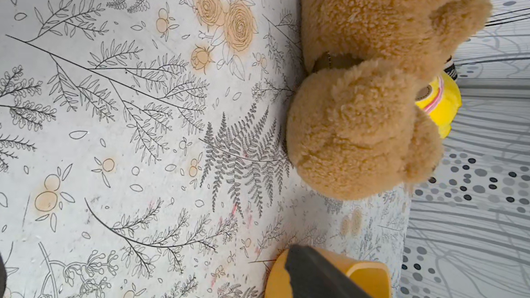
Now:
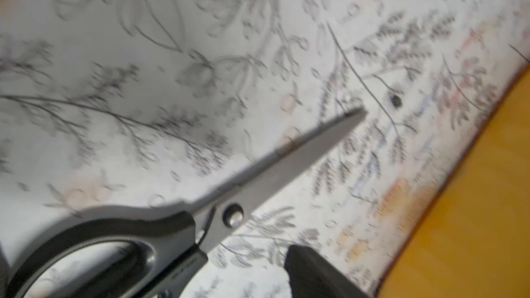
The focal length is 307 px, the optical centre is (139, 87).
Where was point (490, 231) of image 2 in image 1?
out of view
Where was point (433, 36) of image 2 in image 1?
[184, 293]
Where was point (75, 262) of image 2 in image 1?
out of view
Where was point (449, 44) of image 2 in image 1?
[199, 289]
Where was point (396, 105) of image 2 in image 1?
out of view
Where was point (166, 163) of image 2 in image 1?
out of view
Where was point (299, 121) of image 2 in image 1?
out of view
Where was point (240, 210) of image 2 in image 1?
out of view
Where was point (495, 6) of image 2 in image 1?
[223, 254]
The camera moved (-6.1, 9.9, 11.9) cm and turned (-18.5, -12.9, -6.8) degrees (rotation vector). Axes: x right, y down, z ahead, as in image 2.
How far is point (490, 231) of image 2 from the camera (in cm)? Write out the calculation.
In image 1: out of view, so can't triangulate
Estimated depth ≈ 19.0 cm
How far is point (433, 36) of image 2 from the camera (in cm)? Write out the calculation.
In image 1: (184, 293)
Lens distortion: small, but non-square pixels can throw off triangulation
Estimated depth ≈ 14.6 cm
